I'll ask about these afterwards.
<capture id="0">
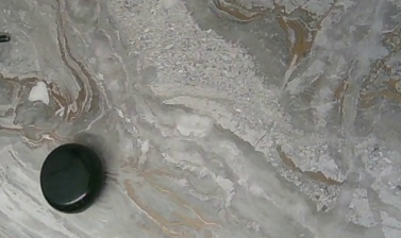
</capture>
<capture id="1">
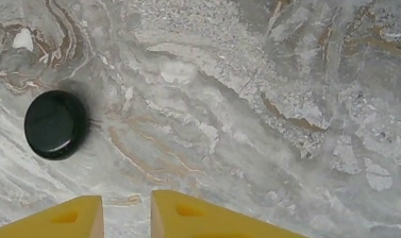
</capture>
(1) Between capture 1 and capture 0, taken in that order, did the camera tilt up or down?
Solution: Up.
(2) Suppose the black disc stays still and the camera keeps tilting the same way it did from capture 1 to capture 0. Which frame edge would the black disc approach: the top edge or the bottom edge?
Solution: The bottom edge.
